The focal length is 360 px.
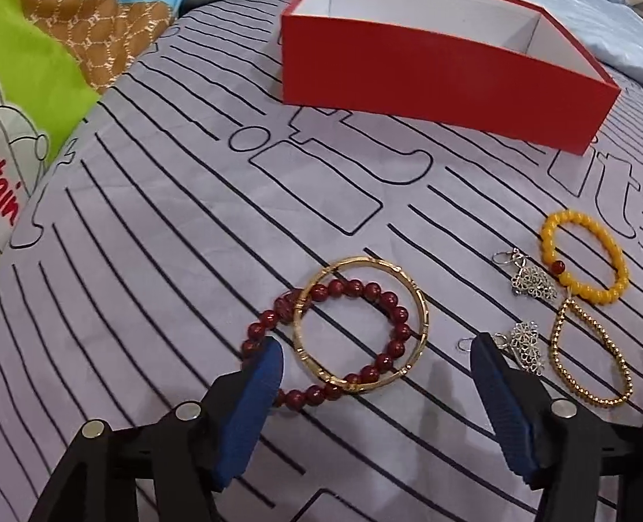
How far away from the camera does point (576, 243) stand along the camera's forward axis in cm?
16.8

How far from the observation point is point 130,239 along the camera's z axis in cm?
16.6

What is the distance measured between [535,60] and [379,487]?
0.232 meters

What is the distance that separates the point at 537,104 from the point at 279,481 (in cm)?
25.0

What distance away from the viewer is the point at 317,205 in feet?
0.583

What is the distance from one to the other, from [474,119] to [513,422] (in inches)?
7.78

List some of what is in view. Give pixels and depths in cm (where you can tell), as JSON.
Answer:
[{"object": "bed", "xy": [155, 228], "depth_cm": 16.9}, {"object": "dark red bead bracelet", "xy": [328, 332]}]

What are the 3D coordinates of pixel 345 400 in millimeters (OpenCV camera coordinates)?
(8, 54, 131)

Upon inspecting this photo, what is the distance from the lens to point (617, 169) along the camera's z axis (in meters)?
0.203

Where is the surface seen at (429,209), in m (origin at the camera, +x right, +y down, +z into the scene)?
(0.056, -0.027, 0.178)

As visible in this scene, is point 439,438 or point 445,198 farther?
point 445,198

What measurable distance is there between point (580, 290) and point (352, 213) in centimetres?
12.7

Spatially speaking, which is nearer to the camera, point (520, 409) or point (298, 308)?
point (520, 409)

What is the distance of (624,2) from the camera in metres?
0.617

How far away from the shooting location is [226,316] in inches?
5.84

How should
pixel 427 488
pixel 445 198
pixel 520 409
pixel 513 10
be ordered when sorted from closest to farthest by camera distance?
pixel 520 409, pixel 427 488, pixel 445 198, pixel 513 10

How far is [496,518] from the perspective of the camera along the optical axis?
10.0 centimetres

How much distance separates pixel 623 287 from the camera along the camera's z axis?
0.483 feet
